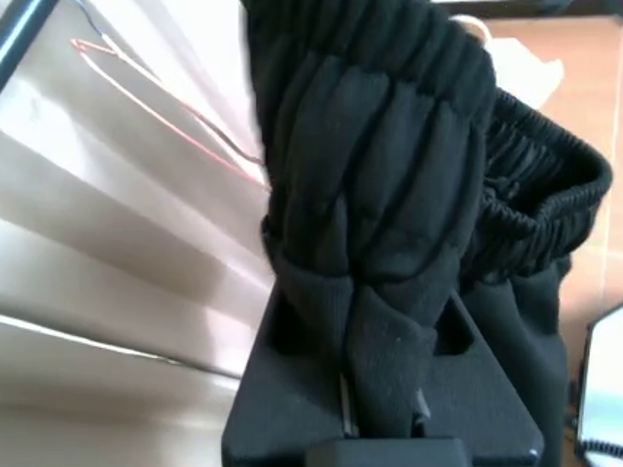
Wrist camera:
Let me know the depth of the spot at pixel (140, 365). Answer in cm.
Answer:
86.6cm.
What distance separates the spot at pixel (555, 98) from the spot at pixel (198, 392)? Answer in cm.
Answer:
134.8cm.
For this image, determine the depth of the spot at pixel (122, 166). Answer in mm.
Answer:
792mm.
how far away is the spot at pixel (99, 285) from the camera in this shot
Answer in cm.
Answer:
76.4cm.
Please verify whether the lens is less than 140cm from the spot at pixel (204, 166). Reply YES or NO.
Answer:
YES.
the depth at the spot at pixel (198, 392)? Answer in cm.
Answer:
103.7cm.
